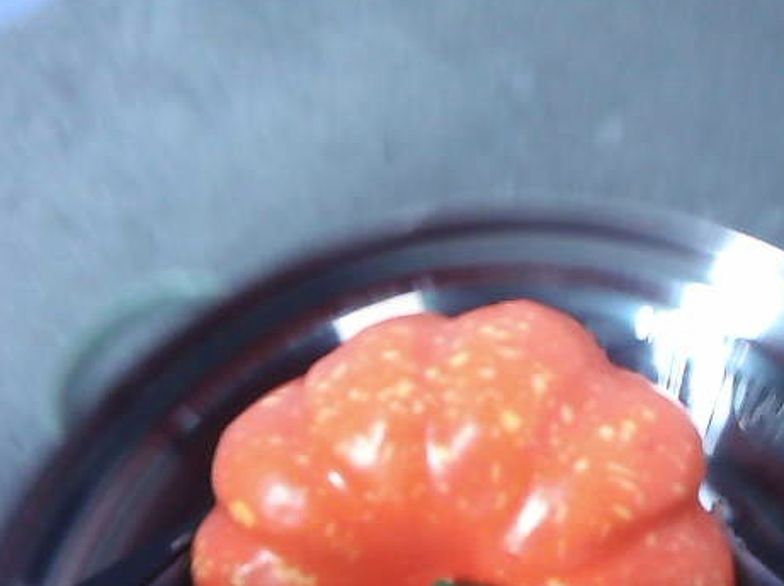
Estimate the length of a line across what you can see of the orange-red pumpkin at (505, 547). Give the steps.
True size ≈ 7.7 cm
Endpoints: (194, 547), (728, 547)
Size in the image = 728 - 194 = 534 px
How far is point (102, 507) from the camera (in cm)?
20.4
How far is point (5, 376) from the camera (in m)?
0.387
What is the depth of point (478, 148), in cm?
42.3
